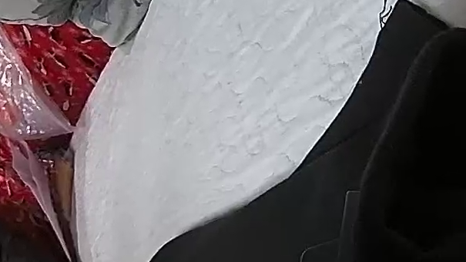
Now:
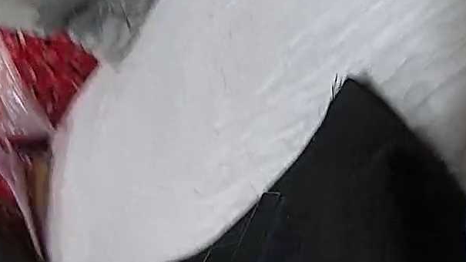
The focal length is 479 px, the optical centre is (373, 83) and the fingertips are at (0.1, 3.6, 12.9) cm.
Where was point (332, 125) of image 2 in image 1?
[385, 62]
